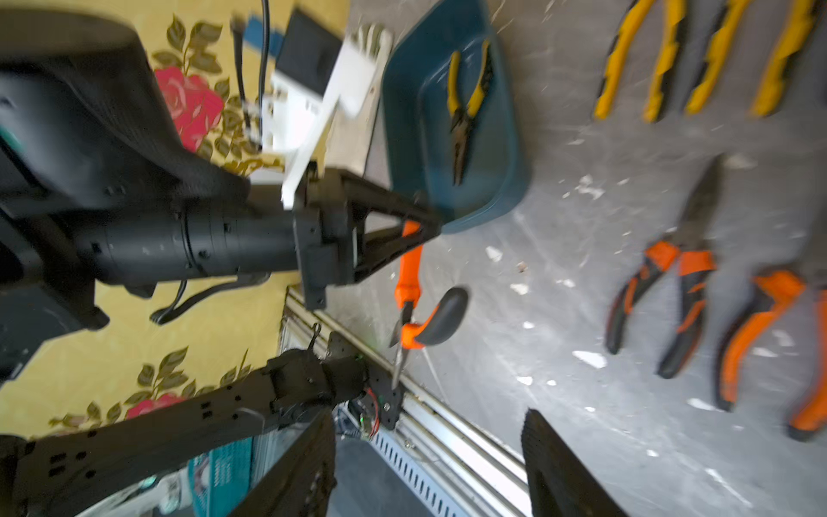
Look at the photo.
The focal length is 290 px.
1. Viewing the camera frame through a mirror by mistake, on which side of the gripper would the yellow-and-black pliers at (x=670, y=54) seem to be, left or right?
left
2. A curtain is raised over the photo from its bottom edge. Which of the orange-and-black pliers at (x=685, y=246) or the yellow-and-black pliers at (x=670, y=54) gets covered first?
the orange-and-black pliers
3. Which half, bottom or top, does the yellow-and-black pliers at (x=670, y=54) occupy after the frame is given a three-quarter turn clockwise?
top
